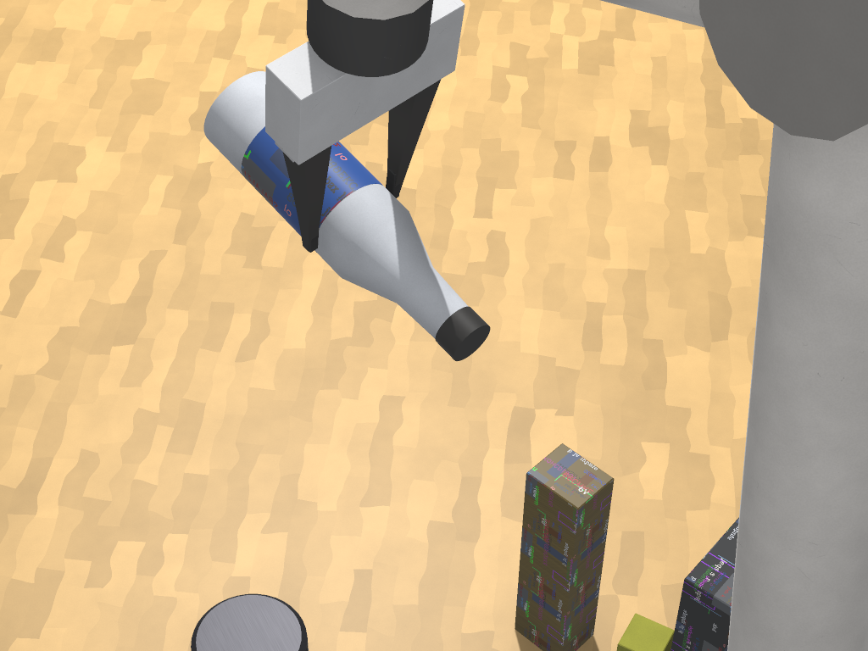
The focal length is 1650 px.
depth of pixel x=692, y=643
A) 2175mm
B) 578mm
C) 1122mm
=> C) 1122mm
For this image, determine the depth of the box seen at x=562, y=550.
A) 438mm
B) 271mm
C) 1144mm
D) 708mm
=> C) 1144mm
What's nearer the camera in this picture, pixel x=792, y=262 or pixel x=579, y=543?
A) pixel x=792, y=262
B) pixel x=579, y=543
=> A) pixel x=792, y=262
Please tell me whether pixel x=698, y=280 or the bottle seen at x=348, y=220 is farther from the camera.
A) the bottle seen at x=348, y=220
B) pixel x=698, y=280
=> B) pixel x=698, y=280
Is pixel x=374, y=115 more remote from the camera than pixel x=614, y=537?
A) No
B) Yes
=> A) No
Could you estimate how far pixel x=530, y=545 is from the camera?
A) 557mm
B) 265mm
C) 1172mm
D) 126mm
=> C) 1172mm
